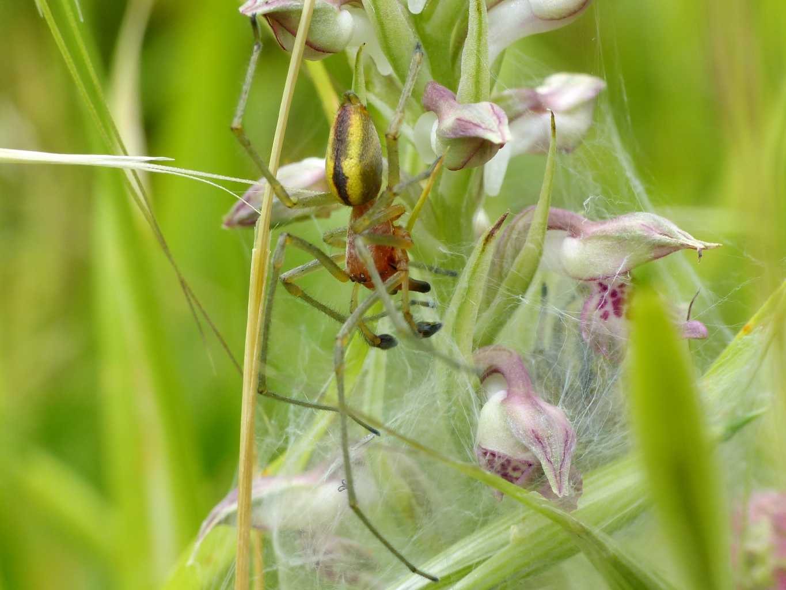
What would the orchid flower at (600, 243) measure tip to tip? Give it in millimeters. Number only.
12
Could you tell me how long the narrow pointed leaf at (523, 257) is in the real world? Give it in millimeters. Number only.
14
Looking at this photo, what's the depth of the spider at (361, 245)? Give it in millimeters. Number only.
78
